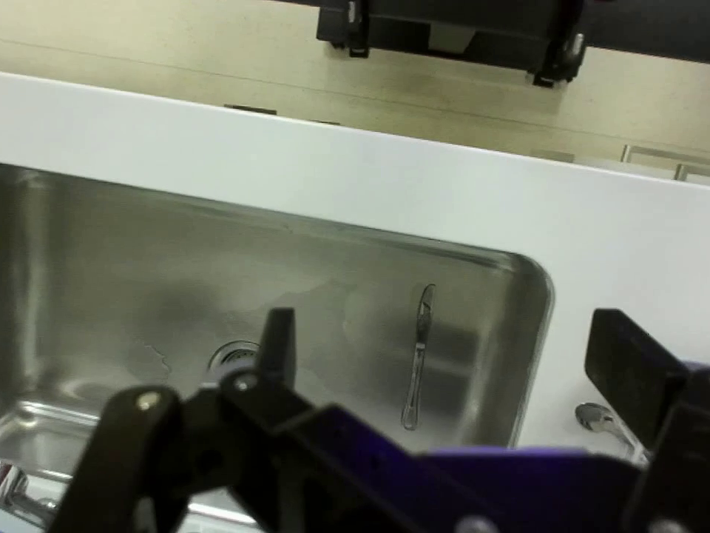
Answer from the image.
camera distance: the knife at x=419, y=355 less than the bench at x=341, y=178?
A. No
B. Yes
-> A.
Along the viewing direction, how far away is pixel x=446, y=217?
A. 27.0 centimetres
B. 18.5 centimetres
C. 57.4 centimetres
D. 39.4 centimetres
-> C.
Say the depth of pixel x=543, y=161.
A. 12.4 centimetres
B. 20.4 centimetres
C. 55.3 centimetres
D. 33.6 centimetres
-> C.
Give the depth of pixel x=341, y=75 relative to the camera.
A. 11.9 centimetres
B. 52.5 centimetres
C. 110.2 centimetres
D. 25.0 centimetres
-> C.
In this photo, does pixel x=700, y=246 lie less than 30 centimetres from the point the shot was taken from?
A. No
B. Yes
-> A.
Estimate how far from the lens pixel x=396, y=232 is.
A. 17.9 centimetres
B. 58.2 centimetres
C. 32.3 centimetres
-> B.
